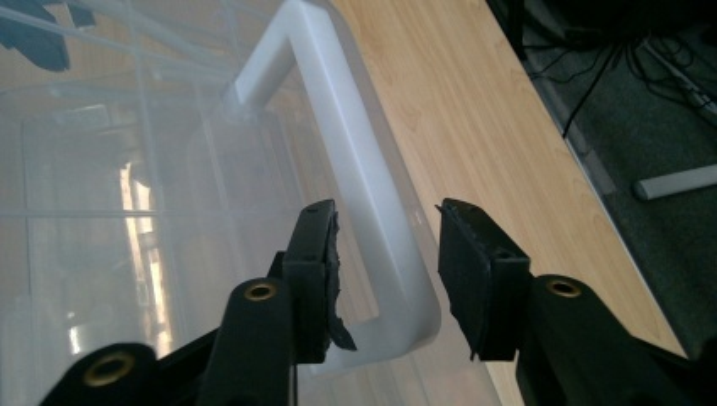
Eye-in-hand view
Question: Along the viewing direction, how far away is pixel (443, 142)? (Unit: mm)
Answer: Close to 425 millimeters.

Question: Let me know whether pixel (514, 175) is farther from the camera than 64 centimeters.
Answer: no

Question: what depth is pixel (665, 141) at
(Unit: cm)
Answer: 136 centimeters.

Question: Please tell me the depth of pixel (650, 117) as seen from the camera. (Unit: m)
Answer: It's about 1.39 meters away.

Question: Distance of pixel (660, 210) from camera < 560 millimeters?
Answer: no

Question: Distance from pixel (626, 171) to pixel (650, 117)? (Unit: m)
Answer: They're about 0.30 meters apart.

